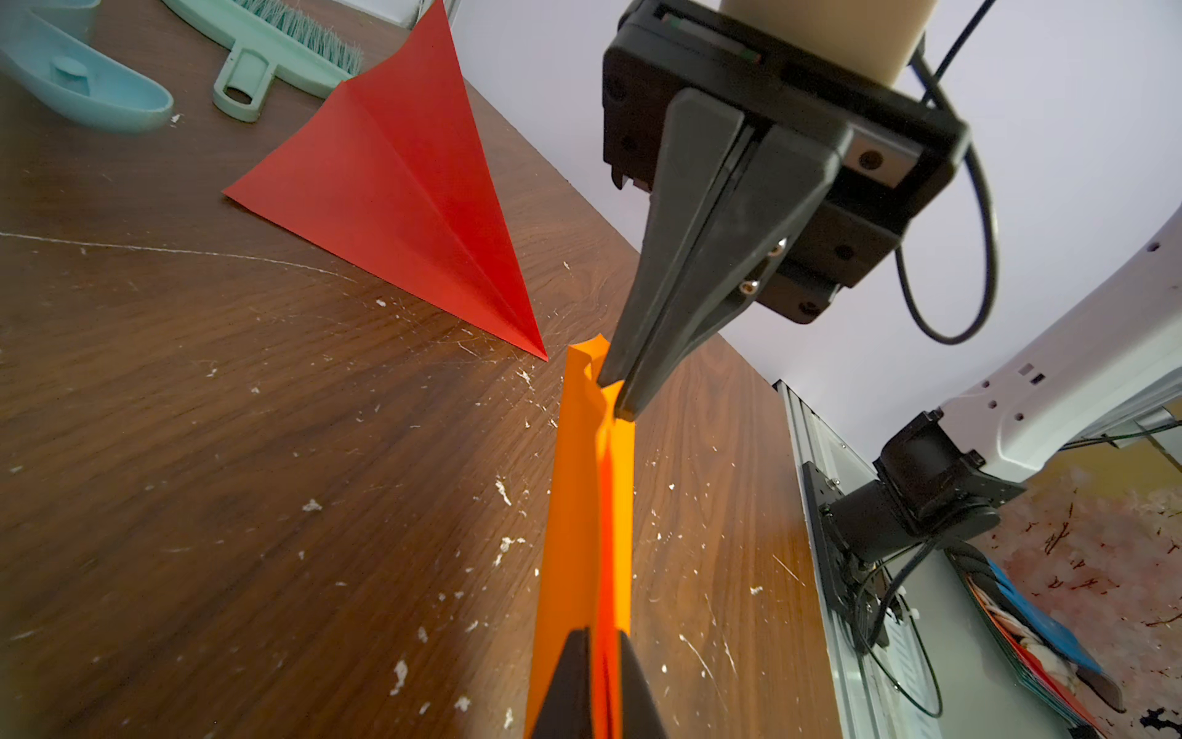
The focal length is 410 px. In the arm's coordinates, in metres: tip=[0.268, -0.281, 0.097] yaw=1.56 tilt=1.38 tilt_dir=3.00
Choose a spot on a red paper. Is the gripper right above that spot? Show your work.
Red paper: at (375, 183)
Spot straight below the gripper: (593, 637)
Gap right in the image ~ -0.137 m
Gap up in the image ~ 0.268 m
Image right, in the arm's axes = (cos(yaw), sin(yaw)) = (cos(1.56), sin(1.56)) = (0.011, 1.000)
Image up, in the arm's axes = (-sin(yaw), cos(yaw)) = (-1.000, 0.011)
Move = gap right * image right + gap up * image up = -0.137 * (0.011, 1.000) + 0.268 * (-1.000, 0.011) = (-0.270, -0.134) m
Target = tip + move = (0.268, -0.281) + (-0.270, -0.134) = (-0.002, -0.415) m
Length of the move = sqrt((-0.270)**2 + (-0.134)**2) = 0.301 m
Lined up (within 0.02 m)? 0.301 >= 0.02, so no
